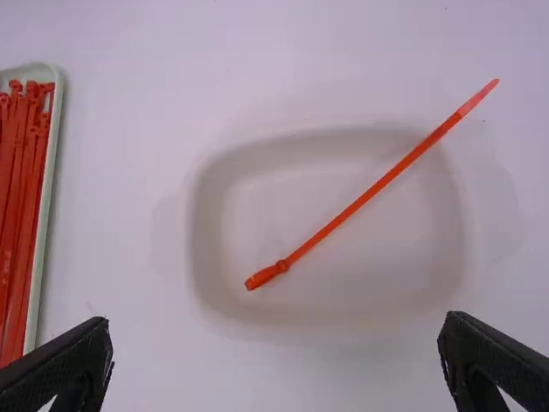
Q1. Please compare point (x=79, y=373) and point (x=372, y=41) and say which is nearer to the camera. Reply in plain English.
A1. Point (x=79, y=373), it seems.

Q2. depth of the dish seen at (x=200, y=222)
Use centimetres. Reply in plain English.
A2. I'd estimate 25.6 centimeters.

Q3. How much is the distance from the dish seen at (x=200, y=222) to point (x=48, y=204), in centimetres? Reply in plain English.
A3. Roughly 16.8 centimeters.

Q4. Compute the depth of point (x=124, y=298) in camera coordinates. Use centimetres. Reply in plain English.
A4. Roughly 28.6 centimeters.

